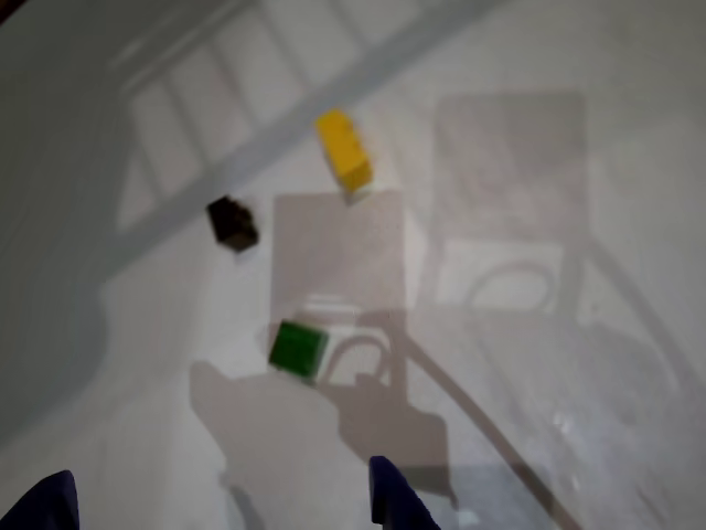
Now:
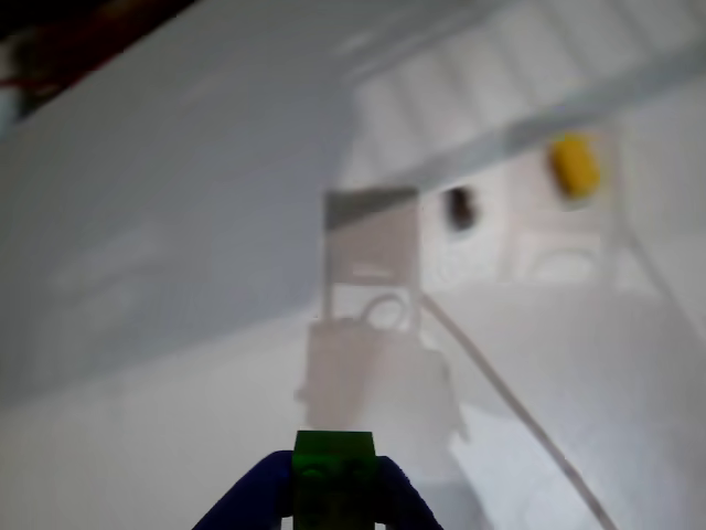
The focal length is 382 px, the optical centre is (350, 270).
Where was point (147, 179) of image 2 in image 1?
out of view
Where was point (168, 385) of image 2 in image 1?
out of view
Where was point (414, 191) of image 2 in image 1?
[194, 210]
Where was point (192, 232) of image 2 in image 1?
out of view
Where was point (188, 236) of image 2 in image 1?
out of view
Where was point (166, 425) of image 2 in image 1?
out of view
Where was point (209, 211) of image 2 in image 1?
out of view
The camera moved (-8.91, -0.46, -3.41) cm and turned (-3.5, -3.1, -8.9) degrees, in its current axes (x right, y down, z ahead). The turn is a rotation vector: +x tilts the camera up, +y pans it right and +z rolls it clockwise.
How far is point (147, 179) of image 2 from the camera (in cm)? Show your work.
In image 1: out of view, so can't triangulate
Depth by eye ≈ 27.2 cm
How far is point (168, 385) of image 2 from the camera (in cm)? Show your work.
In image 1: out of view, so can't triangulate
Depth by eye ≈ 24.2 cm
